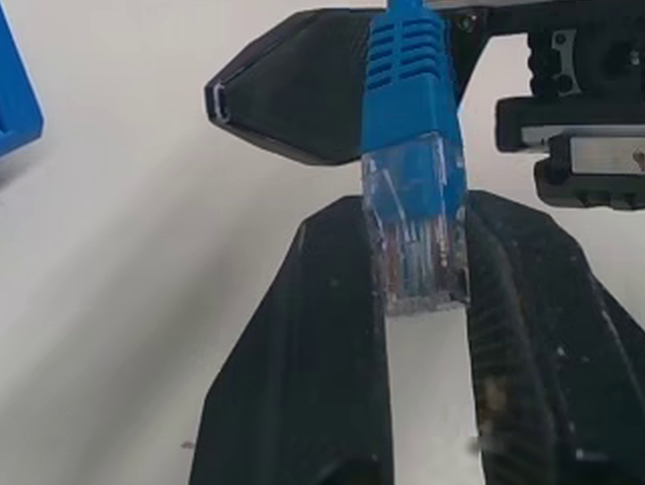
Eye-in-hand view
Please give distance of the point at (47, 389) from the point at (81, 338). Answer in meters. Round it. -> 0.02 m
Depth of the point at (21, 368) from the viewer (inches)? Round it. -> 9 in
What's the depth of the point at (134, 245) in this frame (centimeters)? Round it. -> 27 cm
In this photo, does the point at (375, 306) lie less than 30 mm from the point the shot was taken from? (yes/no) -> no
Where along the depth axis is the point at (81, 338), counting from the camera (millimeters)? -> 237 mm
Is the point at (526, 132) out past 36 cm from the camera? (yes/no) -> no
